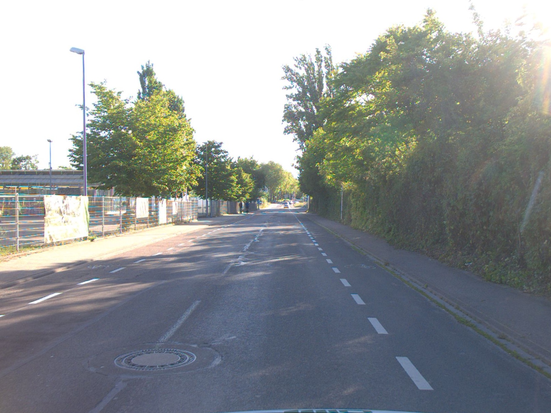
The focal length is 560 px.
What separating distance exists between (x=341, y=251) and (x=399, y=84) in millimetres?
4999

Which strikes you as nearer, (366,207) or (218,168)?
(366,207)

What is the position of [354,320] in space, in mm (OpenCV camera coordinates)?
(1021, 1398, 7148)

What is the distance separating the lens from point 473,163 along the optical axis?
13.3 metres

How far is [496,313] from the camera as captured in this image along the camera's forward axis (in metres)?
7.58

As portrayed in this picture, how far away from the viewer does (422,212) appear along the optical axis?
60.5 feet

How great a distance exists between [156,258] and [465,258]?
7957 mm

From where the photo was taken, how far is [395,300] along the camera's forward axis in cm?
852

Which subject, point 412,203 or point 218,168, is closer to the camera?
point 412,203

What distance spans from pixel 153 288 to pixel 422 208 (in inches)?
438

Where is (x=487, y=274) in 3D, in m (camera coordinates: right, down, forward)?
(4.16, 1.27, 10.77)

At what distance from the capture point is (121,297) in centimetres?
887

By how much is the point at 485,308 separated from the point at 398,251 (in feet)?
27.9

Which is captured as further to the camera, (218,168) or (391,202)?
(218,168)

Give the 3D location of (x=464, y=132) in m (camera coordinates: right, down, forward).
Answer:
(5.04, -1.88, 14.58)

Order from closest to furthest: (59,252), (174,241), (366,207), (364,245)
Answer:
(59,252) → (364,245) → (174,241) → (366,207)

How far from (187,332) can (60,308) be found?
8.77 feet

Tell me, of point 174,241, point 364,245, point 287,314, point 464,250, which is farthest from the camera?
point 174,241

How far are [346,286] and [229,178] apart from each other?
54001 mm

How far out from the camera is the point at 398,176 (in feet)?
69.9

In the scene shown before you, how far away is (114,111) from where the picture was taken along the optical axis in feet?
91.7

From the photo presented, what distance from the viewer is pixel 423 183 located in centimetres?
1766

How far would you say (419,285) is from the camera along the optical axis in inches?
411
